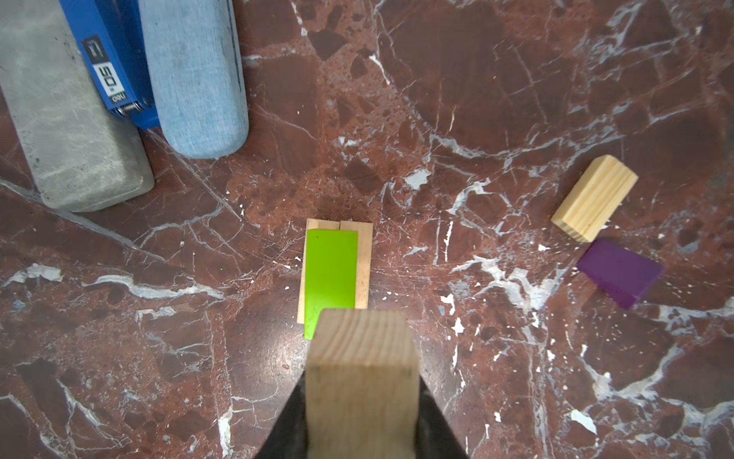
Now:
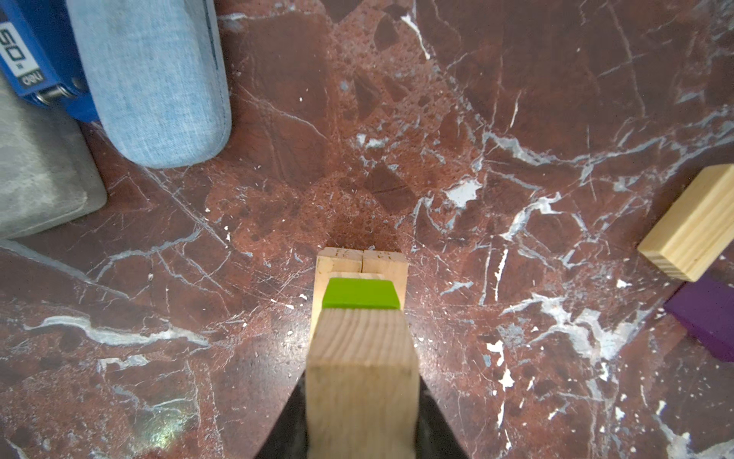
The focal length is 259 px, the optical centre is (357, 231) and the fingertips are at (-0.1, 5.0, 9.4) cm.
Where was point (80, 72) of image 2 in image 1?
[150, 94]
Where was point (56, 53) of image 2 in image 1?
[136, 82]
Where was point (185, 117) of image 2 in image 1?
[219, 121]
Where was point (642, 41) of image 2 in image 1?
[539, 71]
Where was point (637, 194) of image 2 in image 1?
[547, 179]
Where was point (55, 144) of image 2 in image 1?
[125, 142]
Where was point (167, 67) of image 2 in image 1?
[209, 89]
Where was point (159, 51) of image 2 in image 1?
[205, 79]
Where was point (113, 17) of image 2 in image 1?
[177, 58]
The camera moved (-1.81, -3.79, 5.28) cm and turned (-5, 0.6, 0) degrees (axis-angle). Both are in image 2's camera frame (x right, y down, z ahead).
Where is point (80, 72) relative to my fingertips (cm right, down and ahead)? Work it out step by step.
Same point in image 1: (150, 94)
Lens distortion: small
Corrected for the turn = (150, 94) rotated by (5, -0.6, 0) degrees = (134, 62)
Parallax in x = 134 - 80 = 54 px
Pixels from centre = 134 - 357 = -223 px
Depth = (focal length * move right - pixels from centre * move ahead) / parallax = (259 * (-1.81) - (-223) * 5.28) / 54 = (-468.79 - (-1177.44)) / 54 = 708.65 / 54 = 13.1 cm
Right of the camera ~ -14.0 cm
Down from the camera ~ -7.5 cm
Offset = (right, down, depth) - fingertips = (-14.0, -7.5, 13.1) - (-0.1, 5.0, 9.4) = (-13.9, -12.5, 3.7) cm
Would closing now pinch that exact spot? no
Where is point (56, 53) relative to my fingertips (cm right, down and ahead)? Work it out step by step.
Same point in image 1: (136, 82)
Lens distortion: small
Corrected for the turn = (136, 82) rotated by (5, -0.6, 0) degrees = (118, 49)
Parallax in x = 118 - 56 = 62 px
Pixels from centre = 118 - 357 = -239 px
Depth = (focal length * move right - pixels from centre * move ahead) / parallax = (259 * (-1.81) - (-239) * 5.28) / 62 = (-468.79 - (-1261.92)) / 62 = 793.13 / 62 = 12.8 cm
Right of the camera ~ -14.9 cm
Down from the camera ~ -8.3 cm
Offset = (right, down, depth) - fingertips = (-14.9, -8.3, 12.8) - (-0.1, 5.0, 9.4) = (-14.8, -13.3, 3.4) cm
Would closing now pinch that exact spot? no
